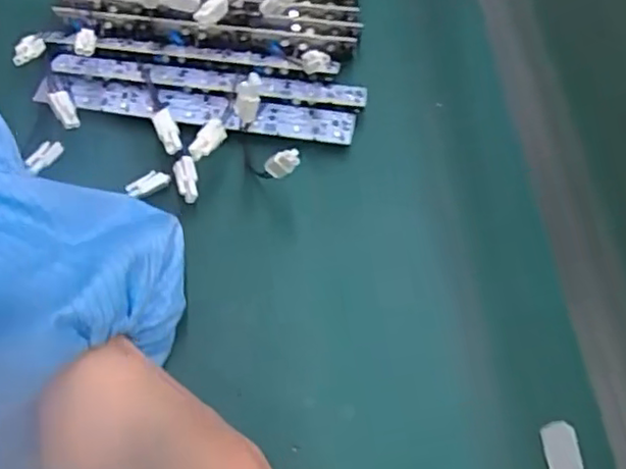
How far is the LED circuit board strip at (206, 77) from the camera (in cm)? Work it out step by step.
Opposite edges: (51, 61), (366, 100)
Actual size: about 19.2 cm
Apparent size = sqrt((366 - 51)^2 + (100 - 61)^2) = 317 px
Focal length: about 650 px
Distance = focal length * actual size / apparent size = 650 * 19.2 / 317 = 39.4 cm
